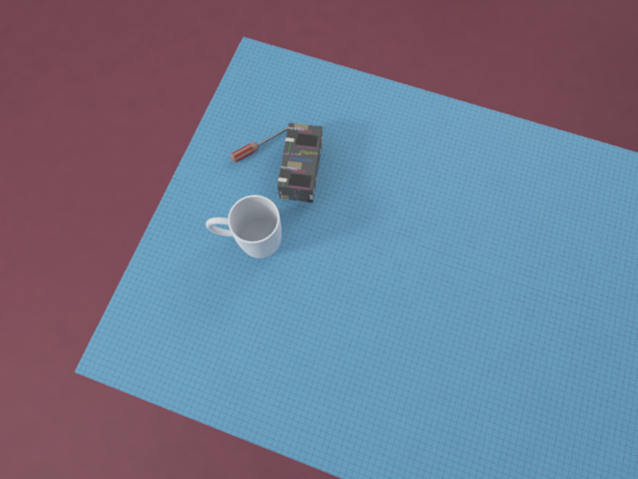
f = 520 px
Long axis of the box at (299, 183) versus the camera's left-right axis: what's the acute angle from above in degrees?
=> 82 degrees
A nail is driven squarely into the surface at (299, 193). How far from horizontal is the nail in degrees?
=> 0 degrees
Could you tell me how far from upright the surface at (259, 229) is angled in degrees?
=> 90 degrees
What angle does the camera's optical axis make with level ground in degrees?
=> 71 degrees
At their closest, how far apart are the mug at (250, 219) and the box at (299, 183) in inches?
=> 1.5 inches
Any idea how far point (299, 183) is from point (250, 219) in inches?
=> 3.9 inches
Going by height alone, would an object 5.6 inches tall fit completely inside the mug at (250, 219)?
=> Nope
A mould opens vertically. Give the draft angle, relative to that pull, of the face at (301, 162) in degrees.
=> 90 degrees
